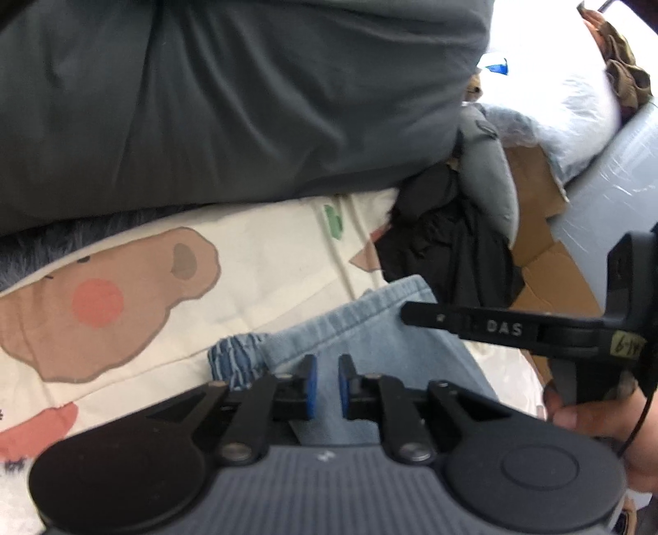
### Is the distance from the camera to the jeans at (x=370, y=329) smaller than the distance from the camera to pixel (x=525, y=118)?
yes

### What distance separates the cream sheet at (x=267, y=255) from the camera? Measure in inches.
About 11 inches.

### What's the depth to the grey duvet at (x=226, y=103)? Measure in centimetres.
19 centimetres.

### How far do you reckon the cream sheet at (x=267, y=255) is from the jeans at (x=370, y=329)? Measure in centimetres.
I'd say 13 centimetres.

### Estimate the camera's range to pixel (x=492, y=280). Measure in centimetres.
It's about 41 centimetres away.

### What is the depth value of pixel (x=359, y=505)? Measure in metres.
That's 0.05 metres.

